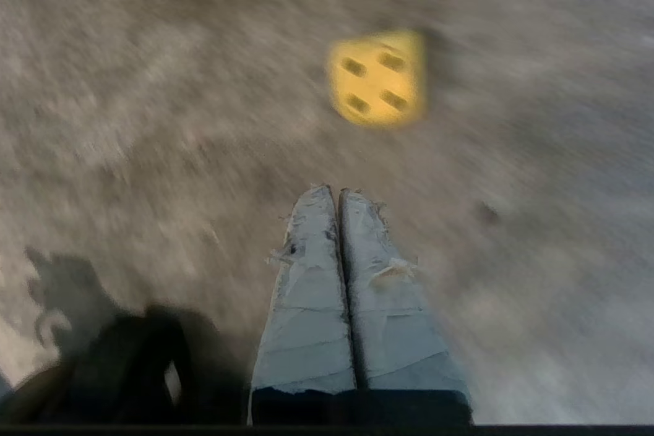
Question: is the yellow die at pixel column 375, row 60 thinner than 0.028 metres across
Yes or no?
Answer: No.

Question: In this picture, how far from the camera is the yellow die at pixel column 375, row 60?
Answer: ~0.235 metres.

